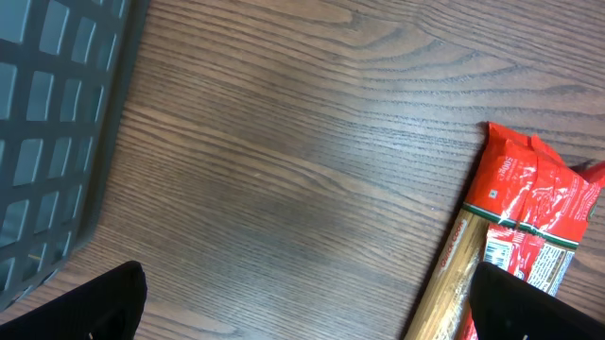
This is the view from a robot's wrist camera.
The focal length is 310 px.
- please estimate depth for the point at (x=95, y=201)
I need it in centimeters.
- Maybe 26.2 centimeters.
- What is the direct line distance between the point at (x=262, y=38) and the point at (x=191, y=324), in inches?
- 10.1 inches or so.
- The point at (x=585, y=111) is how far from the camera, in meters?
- About 0.234 meters.
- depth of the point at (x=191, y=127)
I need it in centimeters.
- I'd estimate 25.8 centimeters.
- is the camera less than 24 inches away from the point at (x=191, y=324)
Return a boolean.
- true
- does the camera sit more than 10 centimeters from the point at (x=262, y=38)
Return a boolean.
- true
